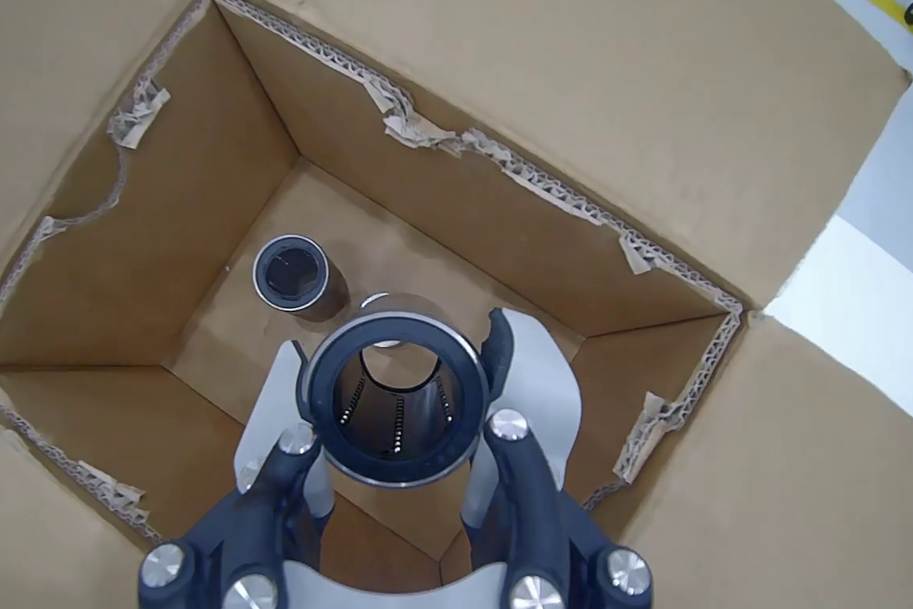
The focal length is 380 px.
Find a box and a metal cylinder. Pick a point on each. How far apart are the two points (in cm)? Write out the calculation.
Box: pixel (612, 143), depth ≈ 15.1 cm
Metal cylinder: pixel (298, 280), depth ≈ 25.9 cm
Offset in the image plane ≈ 16.5 cm
Depth offset = 25.9 - 15.1 = 10.8 cm
Total distance = √(offset in the image plane² + depth offset²) = √(16.5² + 10.8²) = 19.7 cm
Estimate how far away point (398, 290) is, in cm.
31.4
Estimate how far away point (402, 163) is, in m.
0.223
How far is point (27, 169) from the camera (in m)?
0.160
